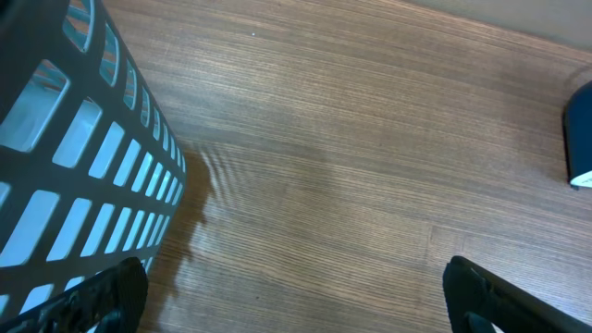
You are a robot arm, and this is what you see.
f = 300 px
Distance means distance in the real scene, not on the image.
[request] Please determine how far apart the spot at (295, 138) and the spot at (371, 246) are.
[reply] Somewhere around 0.144 m.
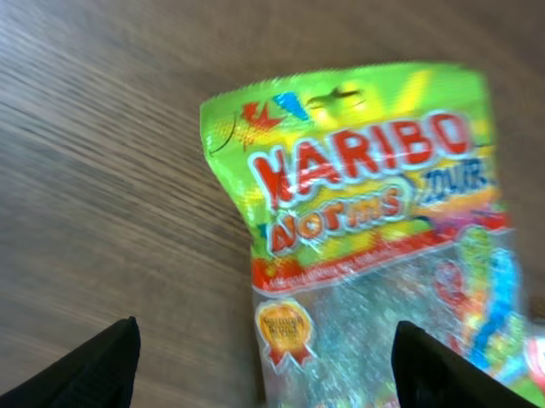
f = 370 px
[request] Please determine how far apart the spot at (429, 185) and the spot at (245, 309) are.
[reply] Somewhere around 0.108 m.
